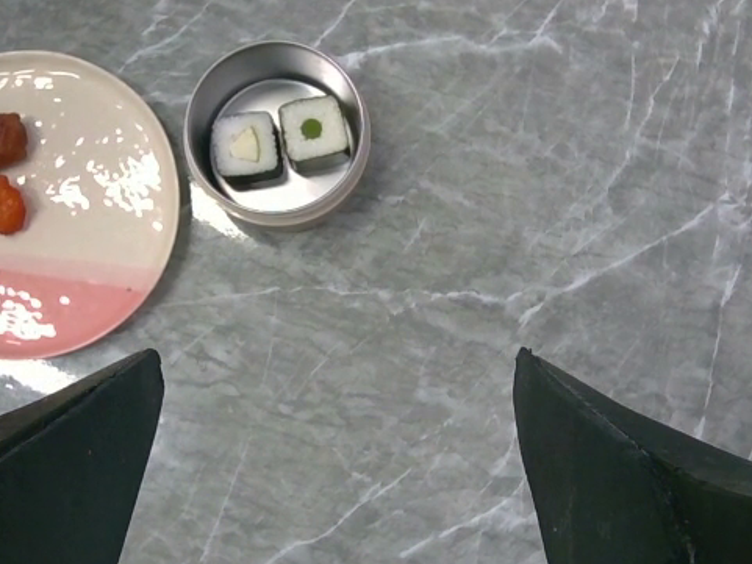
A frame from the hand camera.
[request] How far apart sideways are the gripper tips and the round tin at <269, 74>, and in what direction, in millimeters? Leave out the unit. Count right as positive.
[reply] -54
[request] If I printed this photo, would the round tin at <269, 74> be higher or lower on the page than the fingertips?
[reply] higher
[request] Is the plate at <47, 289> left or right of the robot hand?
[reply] left
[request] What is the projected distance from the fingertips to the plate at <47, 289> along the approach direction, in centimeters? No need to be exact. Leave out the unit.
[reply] 18
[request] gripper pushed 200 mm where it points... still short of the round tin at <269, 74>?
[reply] yes
